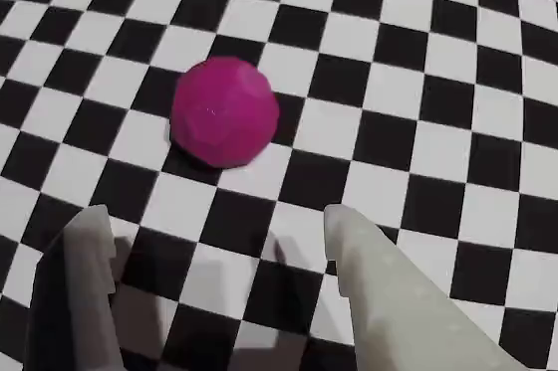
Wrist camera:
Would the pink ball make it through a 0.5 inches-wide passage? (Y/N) N
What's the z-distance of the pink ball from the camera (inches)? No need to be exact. It's 6 inches away.
